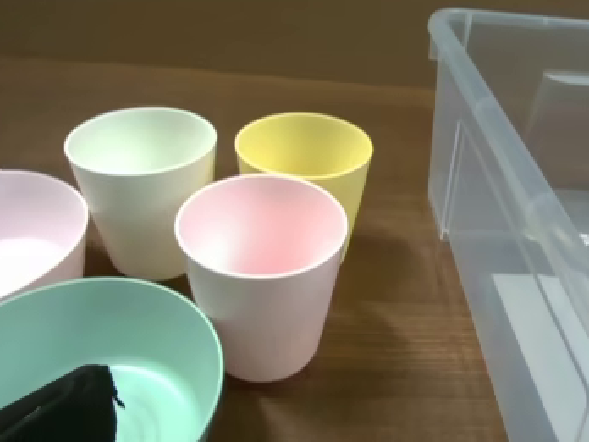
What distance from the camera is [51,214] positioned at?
0.351 metres

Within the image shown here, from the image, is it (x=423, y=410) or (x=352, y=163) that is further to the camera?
(x=352, y=163)

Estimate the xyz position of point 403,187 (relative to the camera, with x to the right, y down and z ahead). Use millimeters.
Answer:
(87, -27, 428)

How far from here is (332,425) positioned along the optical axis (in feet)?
0.862

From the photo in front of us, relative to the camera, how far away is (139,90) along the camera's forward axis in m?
0.556

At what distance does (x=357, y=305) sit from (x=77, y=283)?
5.80 inches

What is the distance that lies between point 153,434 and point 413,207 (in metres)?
0.234

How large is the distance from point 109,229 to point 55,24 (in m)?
0.371

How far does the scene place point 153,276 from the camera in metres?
0.337

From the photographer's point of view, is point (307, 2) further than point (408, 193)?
Yes

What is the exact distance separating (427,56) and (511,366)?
0.405 meters

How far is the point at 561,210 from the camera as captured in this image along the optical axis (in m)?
0.179

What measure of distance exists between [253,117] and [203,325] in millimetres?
301

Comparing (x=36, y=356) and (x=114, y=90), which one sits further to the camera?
(x=114, y=90)

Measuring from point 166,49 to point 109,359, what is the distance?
0.397m

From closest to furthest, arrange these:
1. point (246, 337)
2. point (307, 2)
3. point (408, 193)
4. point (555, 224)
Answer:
point (555, 224) < point (246, 337) < point (408, 193) < point (307, 2)

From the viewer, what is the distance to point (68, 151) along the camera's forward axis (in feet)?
0.979

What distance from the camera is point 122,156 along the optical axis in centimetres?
33.7

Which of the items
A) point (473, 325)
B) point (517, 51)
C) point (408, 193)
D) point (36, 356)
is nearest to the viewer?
point (36, 356)

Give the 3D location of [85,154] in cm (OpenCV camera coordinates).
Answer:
(-11.1, -3.6, 31.5)

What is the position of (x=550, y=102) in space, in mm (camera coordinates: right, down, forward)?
(188, -87, 378)

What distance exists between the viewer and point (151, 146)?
343 mm

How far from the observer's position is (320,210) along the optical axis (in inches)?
10.83
